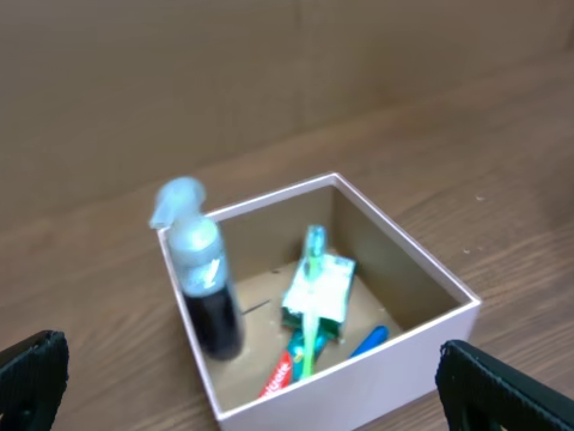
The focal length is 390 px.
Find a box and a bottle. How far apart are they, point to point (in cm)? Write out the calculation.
Box: pixel (410, 297), depth ≈ 33.7 cm
Bottle: pixel (195, 241), depth ≈ 29.6 cm
Gap across the image ≈ 18.9 cm
Depth gap = 33.7 − 29.6 = 4.1 cm
Distance = √(gap across the image² + depth gap²) = √(18.9² + 4.1²) = 19.3 cm
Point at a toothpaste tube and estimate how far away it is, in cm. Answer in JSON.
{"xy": [288, 370], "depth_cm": 31.5}
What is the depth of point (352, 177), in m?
0.55
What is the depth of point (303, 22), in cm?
57.8
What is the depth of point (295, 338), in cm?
34.2
